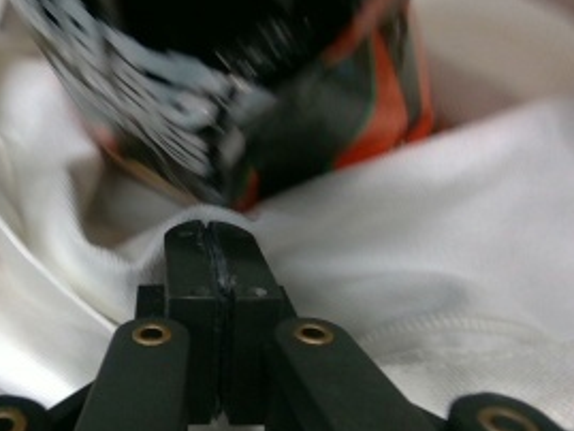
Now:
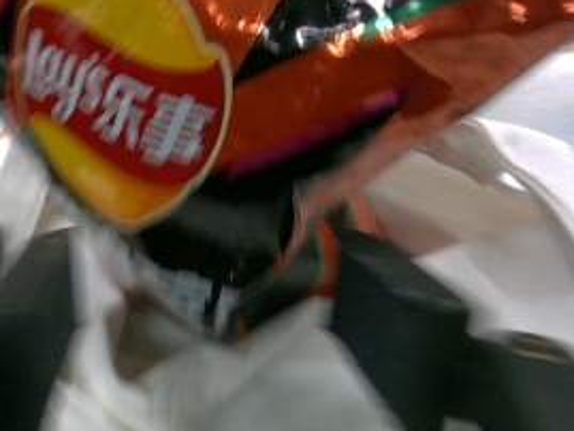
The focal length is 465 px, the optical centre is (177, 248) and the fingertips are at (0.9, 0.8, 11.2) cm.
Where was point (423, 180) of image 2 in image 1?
[480, 34]
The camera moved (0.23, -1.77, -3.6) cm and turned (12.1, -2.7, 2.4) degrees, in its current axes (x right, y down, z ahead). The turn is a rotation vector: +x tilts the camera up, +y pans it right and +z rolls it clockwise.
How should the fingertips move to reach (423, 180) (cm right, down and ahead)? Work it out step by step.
In image 1: (480, 34)
Lens distortion: small
Corrected for the turn = (480, 34) rotated by (-12.1, 2.7, -2.4) degrees = (481, 127)
Parallax in x = 481 - 423 = 58 px
Pixels from centre = 481 - 177 = 304 px
Depth = (focal length × move right - pixels from centre × move ahead) / parallax = (465 × 0.23 - 304 × (-3.6)) / 58 = (106.95 - (-1094.4)) / 58 = 1201.35 / 58 = 20.7 cm
Right of the camera ≈ 11.1 cm
Down from the camera ≈ -3.1 cm
From the fingertips = (right, down, depth) - fingertips = (11.1, -3.1, 20.7) - (0.9, 0.8, 11.2) = (10.2, -3.9, 9.5) cm
If I closed now, would that point be between the fingertips? no
